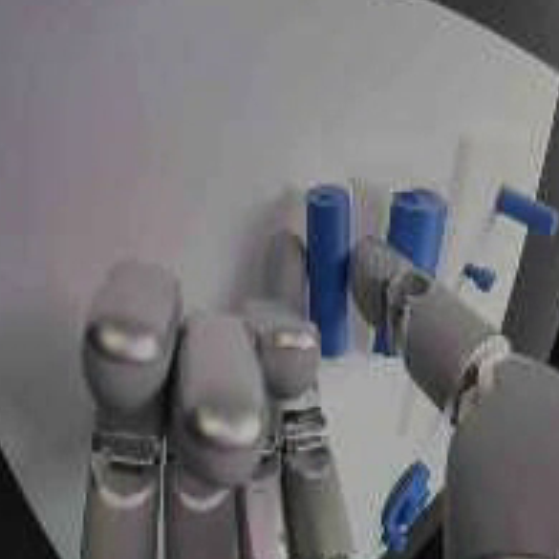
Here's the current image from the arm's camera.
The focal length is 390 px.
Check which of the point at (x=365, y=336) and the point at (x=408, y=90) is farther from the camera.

the point at (x=365, y=336)

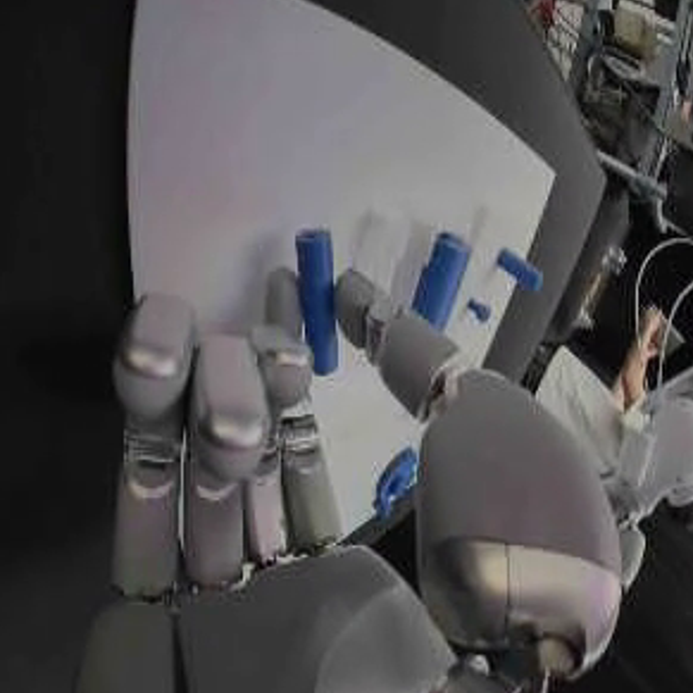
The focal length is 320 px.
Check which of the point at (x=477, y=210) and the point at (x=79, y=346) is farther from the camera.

the point at (x=477, y=210)

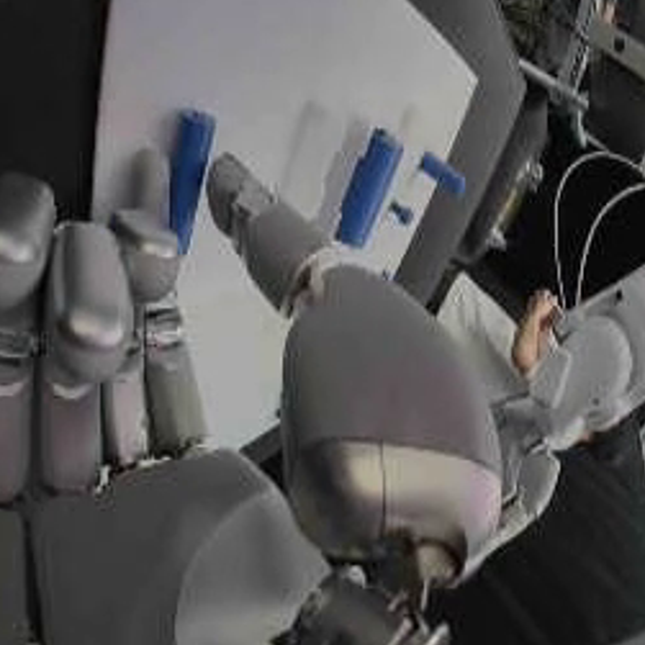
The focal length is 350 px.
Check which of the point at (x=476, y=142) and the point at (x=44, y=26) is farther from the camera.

the point at (x=476, y=142)

